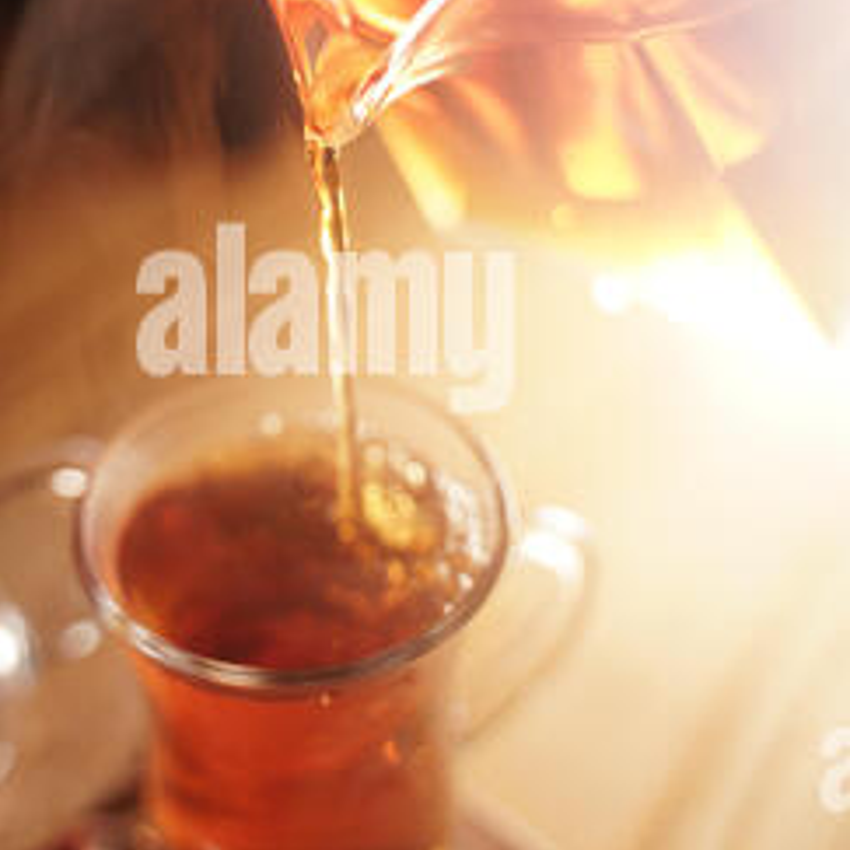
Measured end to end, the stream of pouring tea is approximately 2.6 inches.
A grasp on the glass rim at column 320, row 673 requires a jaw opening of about 3.0 inches.
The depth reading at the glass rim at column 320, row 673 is 16.1 inches.
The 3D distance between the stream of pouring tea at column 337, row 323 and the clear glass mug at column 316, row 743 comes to 3.1 inches.
